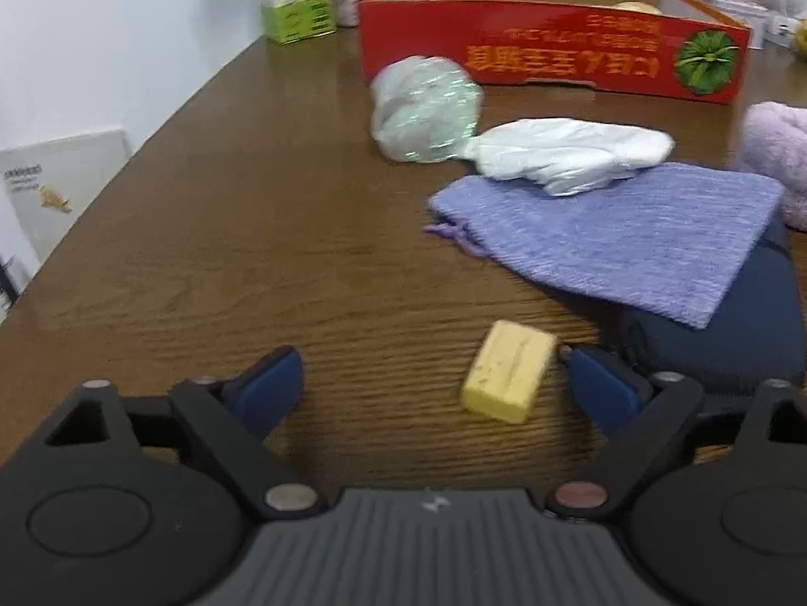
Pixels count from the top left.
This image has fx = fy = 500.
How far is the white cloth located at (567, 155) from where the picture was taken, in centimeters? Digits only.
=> 22.3
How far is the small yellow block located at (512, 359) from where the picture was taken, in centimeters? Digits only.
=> 15.2
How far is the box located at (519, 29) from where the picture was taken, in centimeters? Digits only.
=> 35.3
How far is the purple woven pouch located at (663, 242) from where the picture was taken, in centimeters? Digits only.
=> 17.2
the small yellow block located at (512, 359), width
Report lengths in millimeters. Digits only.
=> 22
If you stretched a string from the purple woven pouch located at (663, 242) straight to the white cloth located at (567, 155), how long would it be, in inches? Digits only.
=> 2.7
